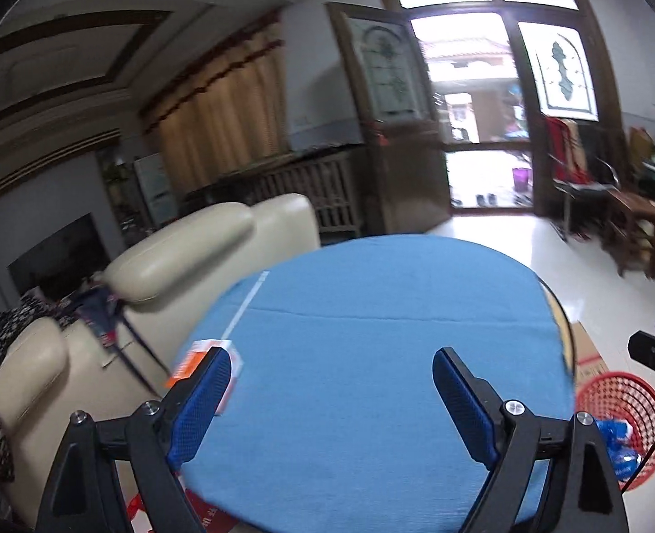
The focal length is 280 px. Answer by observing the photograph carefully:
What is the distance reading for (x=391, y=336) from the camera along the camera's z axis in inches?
19.35

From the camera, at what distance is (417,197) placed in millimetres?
2240

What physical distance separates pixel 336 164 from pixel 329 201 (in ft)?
1.113

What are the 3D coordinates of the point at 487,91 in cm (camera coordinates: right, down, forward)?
(157.6, -175.4, 203.6)

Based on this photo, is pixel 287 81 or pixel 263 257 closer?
pixel 263 257

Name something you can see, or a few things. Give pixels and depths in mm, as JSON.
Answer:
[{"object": "blue cloth cover", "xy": [376, 349], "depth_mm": 470}]

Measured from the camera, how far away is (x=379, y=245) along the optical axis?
2.831 ft

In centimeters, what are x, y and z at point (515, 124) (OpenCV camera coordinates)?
(187.1, -143.8, 205.2)

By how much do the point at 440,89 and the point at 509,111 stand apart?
739 mm

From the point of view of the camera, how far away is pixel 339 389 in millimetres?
412

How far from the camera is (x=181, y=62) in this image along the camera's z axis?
2.635 meters

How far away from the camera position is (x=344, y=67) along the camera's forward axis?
1628mm

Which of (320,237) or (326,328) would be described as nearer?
(326,328)

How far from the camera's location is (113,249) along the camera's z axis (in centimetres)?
333.8

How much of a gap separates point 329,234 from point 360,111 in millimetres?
1134

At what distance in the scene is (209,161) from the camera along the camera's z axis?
341.5cm

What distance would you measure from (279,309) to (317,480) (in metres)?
0.442
